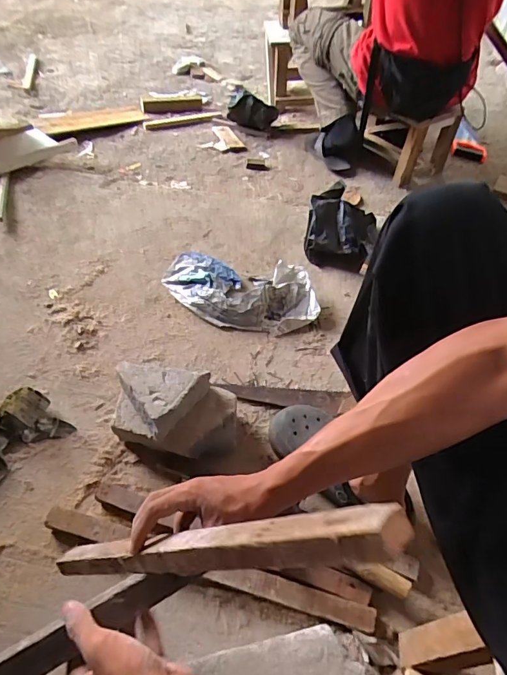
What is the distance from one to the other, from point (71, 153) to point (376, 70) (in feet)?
3.203

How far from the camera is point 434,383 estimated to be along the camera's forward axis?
36.5 centimetres

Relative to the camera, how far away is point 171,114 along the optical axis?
169.5cm

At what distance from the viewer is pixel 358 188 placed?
1417mm

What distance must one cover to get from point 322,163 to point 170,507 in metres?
1.353

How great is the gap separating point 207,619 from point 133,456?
0.279m

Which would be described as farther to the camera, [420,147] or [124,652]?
[420,147]

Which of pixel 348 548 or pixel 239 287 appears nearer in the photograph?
pixel 348 548

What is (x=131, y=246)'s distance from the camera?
1.128m

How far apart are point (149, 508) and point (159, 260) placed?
77.0 cm

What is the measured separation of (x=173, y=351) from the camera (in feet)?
3.012

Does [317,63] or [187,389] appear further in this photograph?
[317,63]

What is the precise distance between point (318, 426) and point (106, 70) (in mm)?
1913

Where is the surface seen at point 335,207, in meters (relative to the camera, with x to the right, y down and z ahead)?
(0.204, -0.324, 1.105)

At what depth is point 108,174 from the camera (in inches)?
54.81

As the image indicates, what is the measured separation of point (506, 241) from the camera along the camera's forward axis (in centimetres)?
42.0

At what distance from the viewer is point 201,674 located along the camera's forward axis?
20.66 inches

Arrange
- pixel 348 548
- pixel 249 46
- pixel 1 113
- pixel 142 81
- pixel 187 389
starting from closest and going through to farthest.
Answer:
1. pixel 348 548
2. pixel 187 389
3. pixel 1 113
4. pixel 142 81
5. pixel 249 46

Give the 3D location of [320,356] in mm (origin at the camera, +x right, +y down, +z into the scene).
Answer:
(143, 40, 934)

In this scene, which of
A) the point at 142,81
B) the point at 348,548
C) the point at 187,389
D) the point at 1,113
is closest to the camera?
the point at 348,548

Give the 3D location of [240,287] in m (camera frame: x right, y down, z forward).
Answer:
(-0.030, -0.119, 1.046)

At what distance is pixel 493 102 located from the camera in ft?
6.934

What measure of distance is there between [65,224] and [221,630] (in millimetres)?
1015
